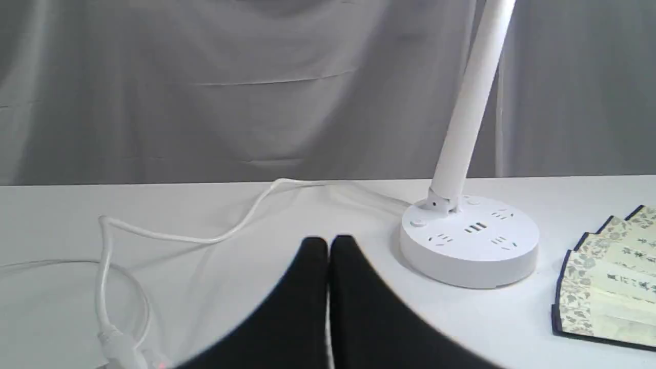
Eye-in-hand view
depth at the plug = 32 cm
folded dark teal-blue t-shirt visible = no
range point [62, 198] to point [286, 197] = 34 cm
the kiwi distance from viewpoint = not visible
